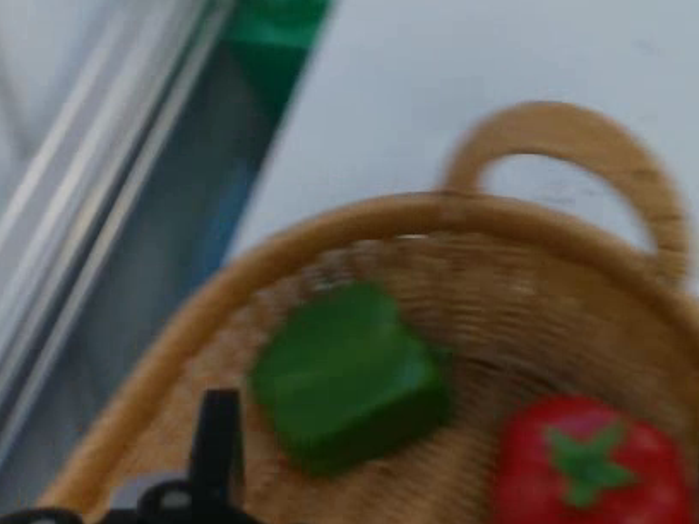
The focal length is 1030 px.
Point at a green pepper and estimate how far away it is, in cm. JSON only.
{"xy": [346, 377], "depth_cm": 41.8}
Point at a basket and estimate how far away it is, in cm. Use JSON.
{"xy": [549, 266], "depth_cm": 43.4}
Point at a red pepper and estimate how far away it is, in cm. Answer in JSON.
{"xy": [591, 487], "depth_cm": 38.1}
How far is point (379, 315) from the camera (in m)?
0.426
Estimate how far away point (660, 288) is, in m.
0.392
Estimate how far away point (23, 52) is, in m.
0.632
